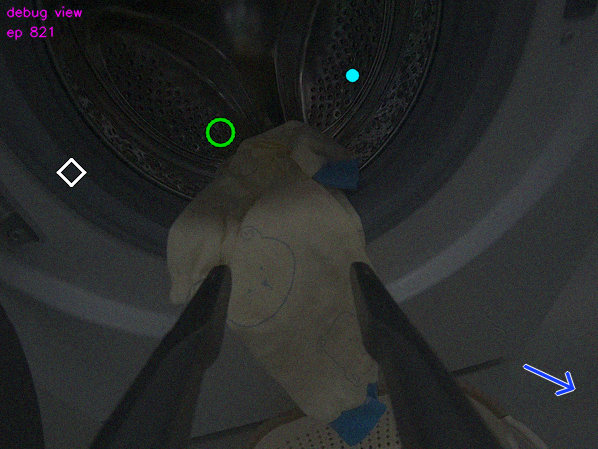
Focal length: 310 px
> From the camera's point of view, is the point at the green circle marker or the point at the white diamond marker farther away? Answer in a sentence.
Of the pair the point at the white diamond marker and the point at the green circle marker, the one farther out is the point at the green circle marker.
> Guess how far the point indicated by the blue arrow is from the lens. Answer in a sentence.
In camera coordinates, the point indicated by the blue arrow has a depth of 47.4 cm.
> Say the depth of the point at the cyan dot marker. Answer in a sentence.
The scene depth at the point at the cyan dot marker is 51.6 cm.
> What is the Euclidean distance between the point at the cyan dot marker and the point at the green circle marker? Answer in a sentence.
The distance from the point at the cyan dot marker to the point at the green circle marker is 24.2 cm.
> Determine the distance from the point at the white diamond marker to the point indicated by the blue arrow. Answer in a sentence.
The point indicated by the blue arrow lies at a distance from the point at the white diamond marker of about 71.3 cm.
